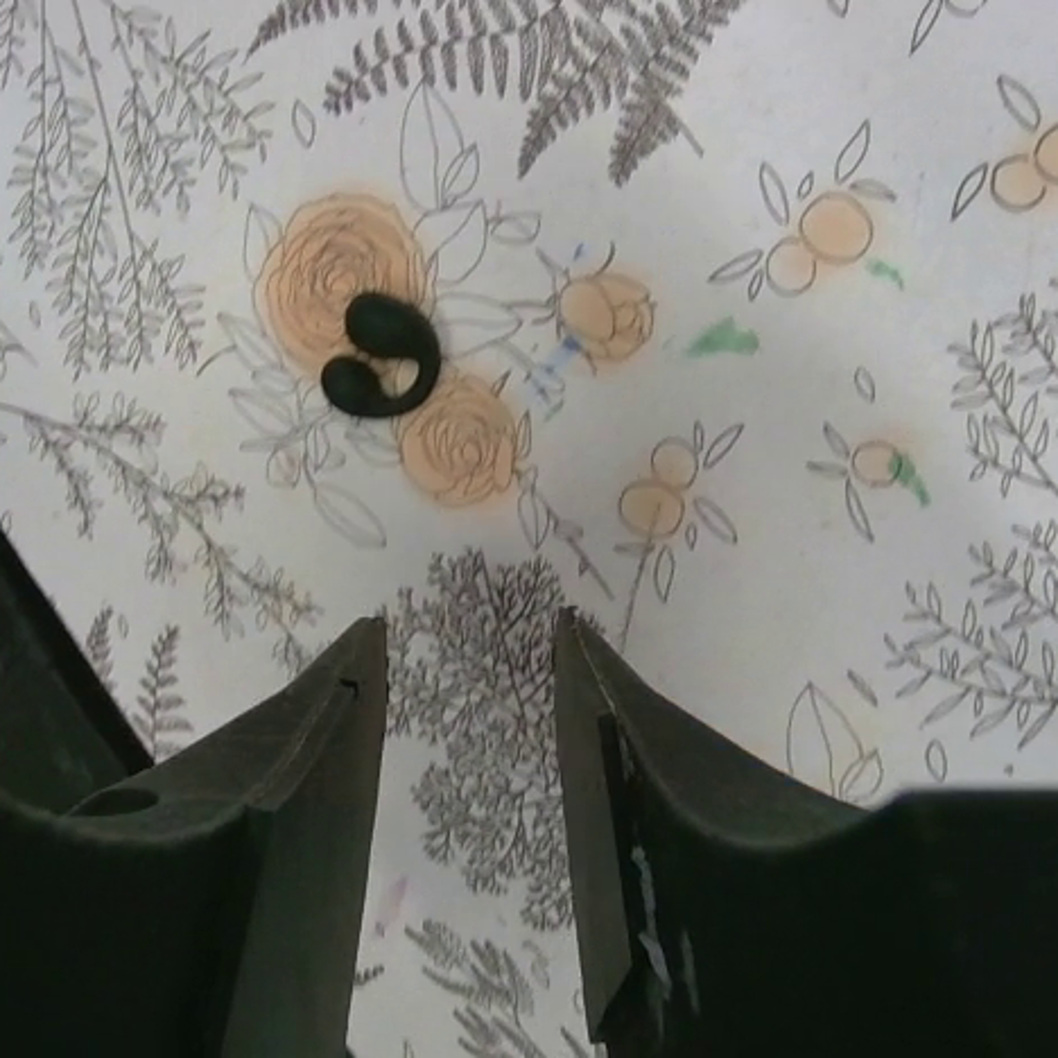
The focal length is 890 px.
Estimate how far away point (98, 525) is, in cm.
21.9
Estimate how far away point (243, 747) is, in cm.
9.1
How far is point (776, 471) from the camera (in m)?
0.167
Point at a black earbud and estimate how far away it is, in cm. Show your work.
Position in the image: (389, 328)
Opposite edges: (362, 417), (408, 304)
Span in pixels = √((408 - 362)² + (417 - 304)²) = 122 px
Real span ≈ 2.5 cm
Distance = focal length · real span / span in pixels = 890 · 2.5 / 122 = 18.2 cm
